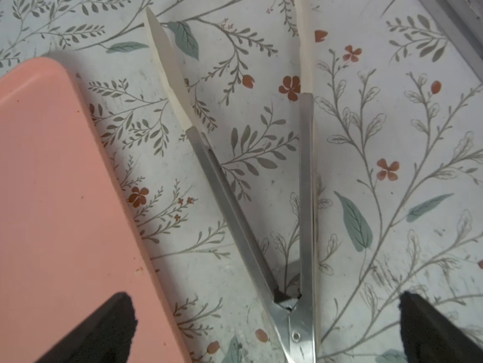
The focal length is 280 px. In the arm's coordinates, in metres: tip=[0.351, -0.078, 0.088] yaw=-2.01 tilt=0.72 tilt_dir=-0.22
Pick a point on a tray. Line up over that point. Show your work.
Tray: at (26, 176)
Spot straight below the gripper: (289, 271)
Offset right in the picture ~ -0.196 m
Offset up in the picture ~ 0.058 m
Picture right, in the arm's axes = (cos(yaw), sin(yaw)) = (cos(-2.01), sin(-2.01)) = (-0.425, -0.905)
Picture up, in the arm's axes = (-sin(yaw), cos(yaw)) = (0.905, -0.425)
Move = offset right * picture right + offset up * picture up = -0.196 * (-0.425, -0.905) + 0.058 * (0.905, -0.425) = (0.136, 0.153) m
New position = tip + move = (0.351, -0.078) + (0.136, 0.153) = (0.487, 0.075) m
Distance to move = sqrt(0.136**2 + 0.153**2) = 0.205 m
Already lined up (within 0.02 m)? 0.205 >= 0.02, so no
